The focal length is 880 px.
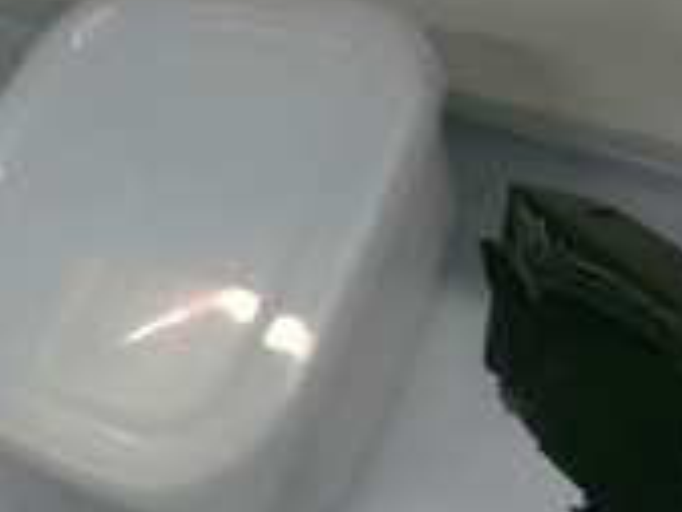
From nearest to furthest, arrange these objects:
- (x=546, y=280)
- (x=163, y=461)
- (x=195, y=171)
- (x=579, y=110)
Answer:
(x=546, y=280)
(x=163, y=461)
(x=195, y=171)
(x=579, y=110)

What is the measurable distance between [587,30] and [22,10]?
8.54 inches

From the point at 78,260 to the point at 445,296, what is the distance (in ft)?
0.32

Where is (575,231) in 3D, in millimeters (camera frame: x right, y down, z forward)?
(22, -3, 94)

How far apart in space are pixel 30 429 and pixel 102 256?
40 millimetres

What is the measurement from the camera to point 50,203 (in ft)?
0.65

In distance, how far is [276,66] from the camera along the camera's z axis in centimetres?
19.9

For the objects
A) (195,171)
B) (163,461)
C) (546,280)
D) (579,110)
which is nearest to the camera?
(546,280)

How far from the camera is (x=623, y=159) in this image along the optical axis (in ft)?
0.78

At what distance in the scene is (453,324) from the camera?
0.23 meters

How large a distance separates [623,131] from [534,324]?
0.471 ft

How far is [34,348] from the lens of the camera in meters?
0.18

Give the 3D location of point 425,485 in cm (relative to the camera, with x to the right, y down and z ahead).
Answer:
(1.8, 5.3, 21.5)

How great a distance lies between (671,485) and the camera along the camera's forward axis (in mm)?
81

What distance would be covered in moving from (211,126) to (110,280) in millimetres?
42

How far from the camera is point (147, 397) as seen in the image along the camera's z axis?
0.548ft

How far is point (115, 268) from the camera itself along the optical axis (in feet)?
0.60

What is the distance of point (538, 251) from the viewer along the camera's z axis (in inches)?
3.86

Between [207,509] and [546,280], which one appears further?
[207,509]

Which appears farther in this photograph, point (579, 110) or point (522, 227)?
point (579, 110)

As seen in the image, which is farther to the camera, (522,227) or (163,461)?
(163,461)

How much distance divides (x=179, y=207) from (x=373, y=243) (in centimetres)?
4.2

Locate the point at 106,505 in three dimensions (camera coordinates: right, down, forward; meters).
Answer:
(-0.061, 0.066, 0.228)
